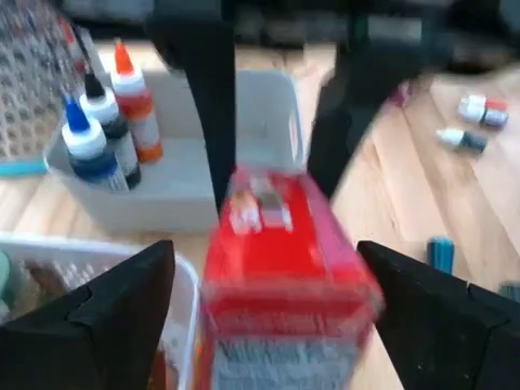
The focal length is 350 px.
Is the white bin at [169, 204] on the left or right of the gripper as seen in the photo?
left
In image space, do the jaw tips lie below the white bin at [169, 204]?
yes
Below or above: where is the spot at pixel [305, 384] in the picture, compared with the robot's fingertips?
below
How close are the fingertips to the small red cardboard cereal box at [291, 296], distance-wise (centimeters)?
3.9 cm
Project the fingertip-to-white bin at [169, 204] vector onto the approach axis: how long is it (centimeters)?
15.8 cm
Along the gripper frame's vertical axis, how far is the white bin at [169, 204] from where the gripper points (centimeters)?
4.2 cm down
